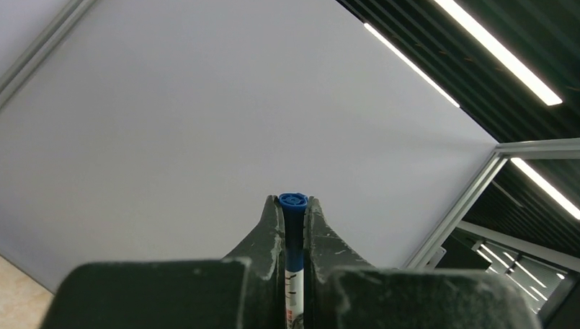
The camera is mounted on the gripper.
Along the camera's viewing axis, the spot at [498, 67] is 2301 millimeters out.
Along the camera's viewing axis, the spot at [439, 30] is 2445 millimeters out.
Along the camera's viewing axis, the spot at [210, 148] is 764 millimeters out.
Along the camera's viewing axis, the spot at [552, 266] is 4039 millimeters out.
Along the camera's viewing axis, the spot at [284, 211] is 131 millimeters out.
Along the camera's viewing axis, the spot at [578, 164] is 2669 millimeters out.
